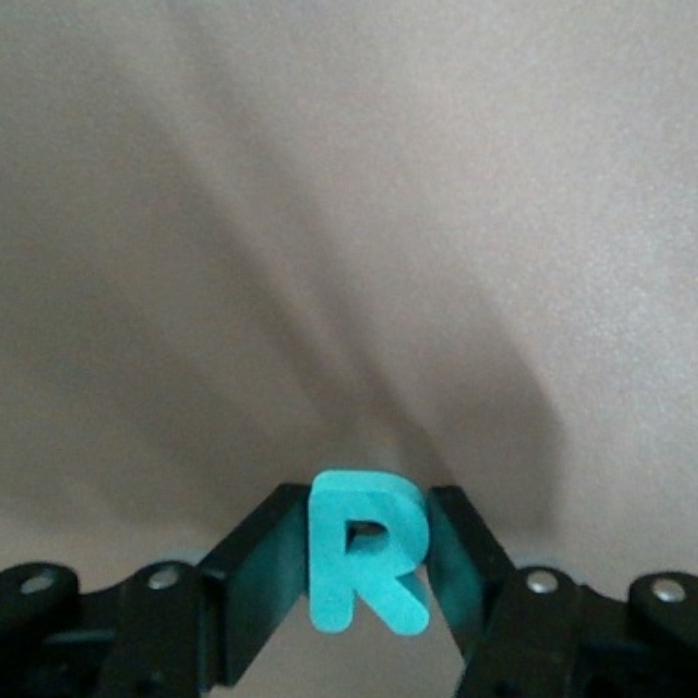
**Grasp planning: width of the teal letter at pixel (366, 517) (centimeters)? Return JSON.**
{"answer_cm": 2.3}

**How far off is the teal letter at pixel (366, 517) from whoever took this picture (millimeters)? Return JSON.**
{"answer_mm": 139}

